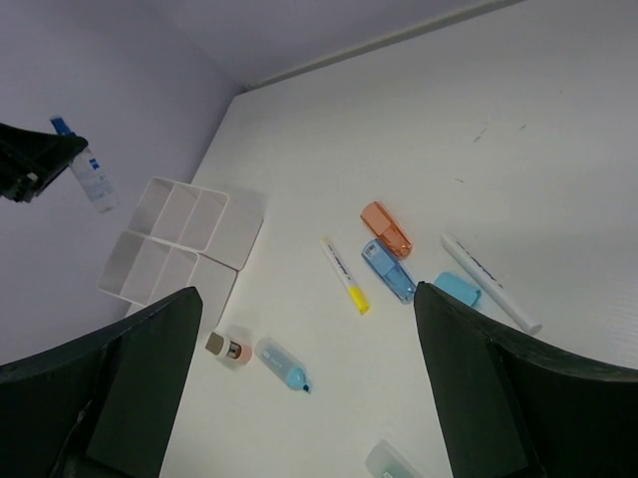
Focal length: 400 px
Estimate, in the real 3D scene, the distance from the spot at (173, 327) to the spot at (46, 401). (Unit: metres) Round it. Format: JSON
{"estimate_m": 0.06}

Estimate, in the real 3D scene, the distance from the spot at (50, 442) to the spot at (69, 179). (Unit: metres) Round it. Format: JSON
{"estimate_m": 0.80}

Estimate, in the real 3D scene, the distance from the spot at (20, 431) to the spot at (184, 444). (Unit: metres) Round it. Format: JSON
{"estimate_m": 0.52}

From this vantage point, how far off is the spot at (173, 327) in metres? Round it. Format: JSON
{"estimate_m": 0.12}

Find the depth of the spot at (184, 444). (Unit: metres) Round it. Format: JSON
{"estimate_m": 0.51}

